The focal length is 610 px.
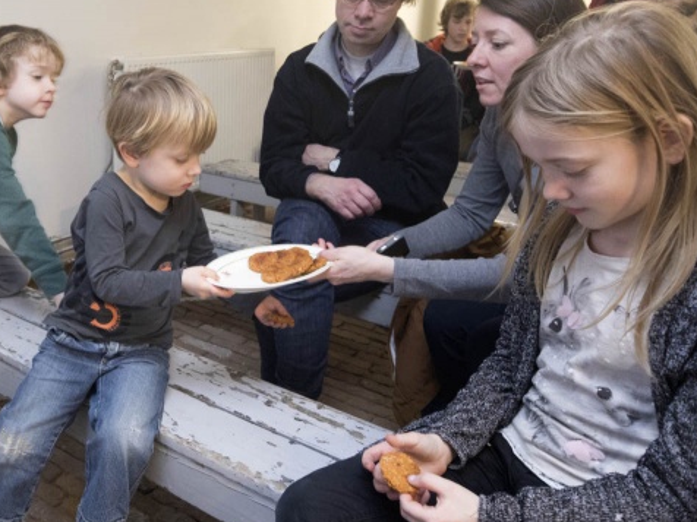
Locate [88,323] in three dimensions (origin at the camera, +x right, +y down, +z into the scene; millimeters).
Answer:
(-697, 168, 1593)

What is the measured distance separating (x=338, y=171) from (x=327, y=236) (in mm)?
246

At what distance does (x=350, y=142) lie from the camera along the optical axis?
228cm

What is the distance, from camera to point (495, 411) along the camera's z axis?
1249mm

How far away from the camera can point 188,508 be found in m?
1.92

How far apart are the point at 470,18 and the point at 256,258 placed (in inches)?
148

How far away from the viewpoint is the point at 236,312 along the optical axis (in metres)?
3.20

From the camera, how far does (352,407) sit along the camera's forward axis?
253 cm

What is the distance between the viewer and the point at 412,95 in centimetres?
221

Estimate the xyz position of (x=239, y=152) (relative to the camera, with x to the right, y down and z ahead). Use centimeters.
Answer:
(-87, -86, 476)

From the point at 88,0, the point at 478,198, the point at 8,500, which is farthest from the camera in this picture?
the point at 88,0

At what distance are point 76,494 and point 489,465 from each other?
1.38m

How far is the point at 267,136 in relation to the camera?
7.85ft

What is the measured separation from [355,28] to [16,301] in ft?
5.14

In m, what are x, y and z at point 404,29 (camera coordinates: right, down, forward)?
(0.20, -0.85, 2.24)

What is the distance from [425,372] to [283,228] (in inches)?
27.5

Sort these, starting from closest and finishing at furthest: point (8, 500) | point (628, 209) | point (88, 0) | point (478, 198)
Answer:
point (628, 209), point (8, 500), point (478, 198), point (88, 0)

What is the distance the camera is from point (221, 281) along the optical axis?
155cm

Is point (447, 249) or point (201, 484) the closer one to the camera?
point (201, 484)

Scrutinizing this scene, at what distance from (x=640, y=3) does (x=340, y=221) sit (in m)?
1.36

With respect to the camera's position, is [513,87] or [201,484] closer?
[513,87]

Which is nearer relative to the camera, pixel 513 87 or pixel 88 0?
pixel 513 87

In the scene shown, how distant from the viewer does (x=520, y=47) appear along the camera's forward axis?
1685 millimetres
